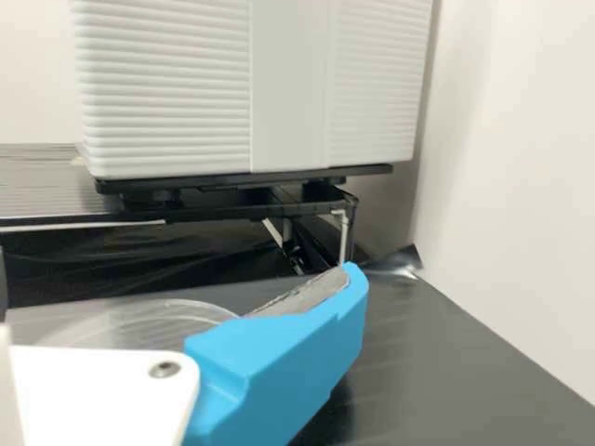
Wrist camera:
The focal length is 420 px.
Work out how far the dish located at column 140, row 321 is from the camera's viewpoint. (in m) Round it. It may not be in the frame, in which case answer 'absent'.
0.20
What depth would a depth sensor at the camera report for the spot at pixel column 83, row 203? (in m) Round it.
0.42
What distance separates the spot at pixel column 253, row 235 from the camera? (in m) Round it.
0.80
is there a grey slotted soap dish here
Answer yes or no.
No.
